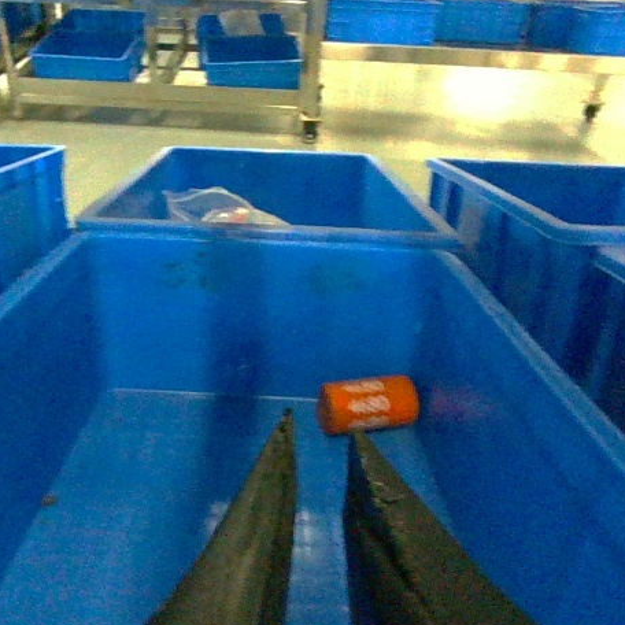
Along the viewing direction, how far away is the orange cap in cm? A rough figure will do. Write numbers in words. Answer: forty-seven centimetres
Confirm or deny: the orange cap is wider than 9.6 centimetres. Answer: no
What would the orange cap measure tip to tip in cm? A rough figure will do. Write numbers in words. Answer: nine centimetres
